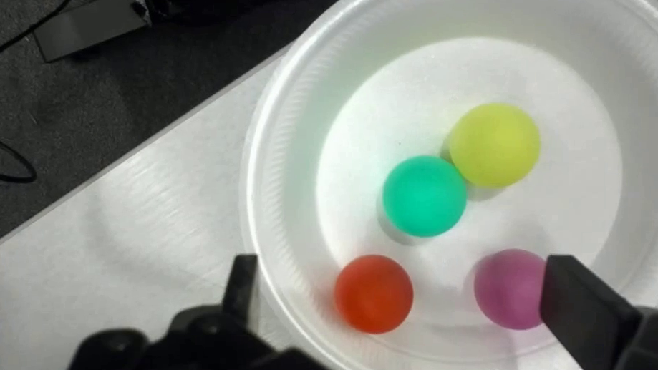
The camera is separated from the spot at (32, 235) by 11 inches.
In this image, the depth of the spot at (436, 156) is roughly 11 inches.
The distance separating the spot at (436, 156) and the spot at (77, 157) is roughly 38 inches.
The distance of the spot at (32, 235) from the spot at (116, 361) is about 9 inches.
